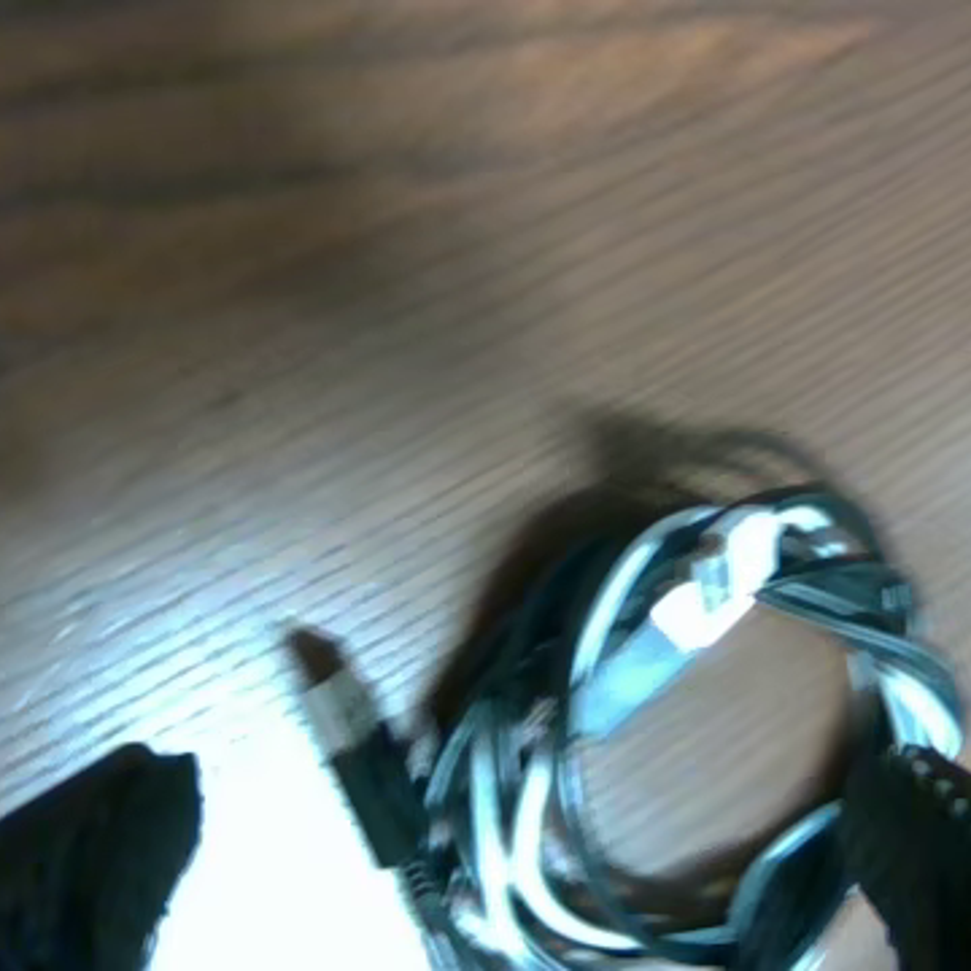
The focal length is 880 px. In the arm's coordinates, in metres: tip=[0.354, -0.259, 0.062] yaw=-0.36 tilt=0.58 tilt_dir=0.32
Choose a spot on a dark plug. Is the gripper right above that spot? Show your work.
Dark plug: pixel (346, 734)
Where the gripper would land: (346, 637)
Gap right in the image ≈ -0.001 m
Gap up in the image ≈ -0.018 m
Image right, in the arm's axes = (cos(yaw), sin(yaw)) = (cos(-0.36), sin(-0.36)) = (0.936, -0.352)
Image up, in the arm's axes = (-sin(yaw), cos(yaw)) = (0.352, 0.936)
Move = gap right · image right + gap up · image up = -0.001 · (0.936, -0.352) + (-0.018) · (0.352, 0.936) = (-0.007, -0.016) m
New position = tip + move = (0.354, -0.259) + (-0.007, -0.016) = (0.347, -0.275) m
Distance to move = √((-0.007)² + (-0.016)²) = 0.017 m
Lined up (within 0.02 m)? 0.017 < 0.02, so yes
